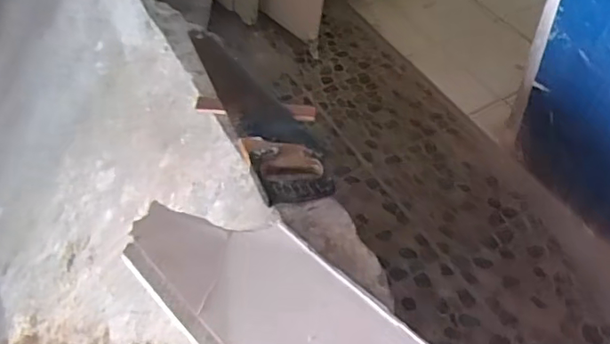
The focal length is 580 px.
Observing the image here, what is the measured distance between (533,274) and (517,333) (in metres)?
0.148

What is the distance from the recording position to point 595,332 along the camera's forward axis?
1.210 meters

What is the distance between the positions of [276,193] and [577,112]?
754mm

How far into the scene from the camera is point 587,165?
4.152 ft

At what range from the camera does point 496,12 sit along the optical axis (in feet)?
6.164

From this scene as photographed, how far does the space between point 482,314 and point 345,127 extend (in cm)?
64.4

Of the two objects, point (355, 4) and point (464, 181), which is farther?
point (355, 4)

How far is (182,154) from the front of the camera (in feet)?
3.383

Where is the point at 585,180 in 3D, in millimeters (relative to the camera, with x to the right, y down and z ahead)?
(628, 19, 1289)

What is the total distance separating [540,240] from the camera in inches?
53.06

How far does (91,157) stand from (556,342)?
3.499 feet

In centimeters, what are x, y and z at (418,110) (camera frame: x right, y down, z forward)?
(33.1, -18.0, 168.0)

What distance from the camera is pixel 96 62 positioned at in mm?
1326

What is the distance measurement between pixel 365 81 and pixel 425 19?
373 mm

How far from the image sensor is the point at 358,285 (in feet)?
2.545

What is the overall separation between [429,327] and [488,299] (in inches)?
6.08

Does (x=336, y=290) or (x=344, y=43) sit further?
(x=344, y=43)

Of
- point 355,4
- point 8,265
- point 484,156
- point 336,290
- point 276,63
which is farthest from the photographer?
point 355,4

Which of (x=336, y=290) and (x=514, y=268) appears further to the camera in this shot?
(x=514, y=268)

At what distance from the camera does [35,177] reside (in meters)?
1.395

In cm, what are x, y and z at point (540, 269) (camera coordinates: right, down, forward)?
(53.4, 22.1, 130.6)

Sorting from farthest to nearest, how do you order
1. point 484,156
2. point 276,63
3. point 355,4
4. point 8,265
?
point 355,4 > point 276,63 > point 484,156 > point 8,265

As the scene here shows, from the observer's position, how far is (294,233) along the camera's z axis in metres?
0.835
